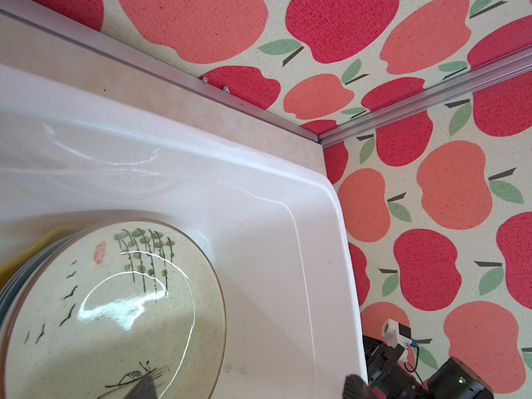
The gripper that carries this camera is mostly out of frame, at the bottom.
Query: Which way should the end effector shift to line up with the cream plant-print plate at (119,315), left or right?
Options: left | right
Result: left
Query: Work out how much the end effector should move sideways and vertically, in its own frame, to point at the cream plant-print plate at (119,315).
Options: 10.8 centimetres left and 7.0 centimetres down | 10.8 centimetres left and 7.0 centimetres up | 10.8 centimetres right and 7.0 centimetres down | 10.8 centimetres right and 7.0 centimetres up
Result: 10.8 centimetres left and 7.0 centimetres down
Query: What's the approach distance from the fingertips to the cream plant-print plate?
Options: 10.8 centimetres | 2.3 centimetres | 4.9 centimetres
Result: 10.8 centimetres
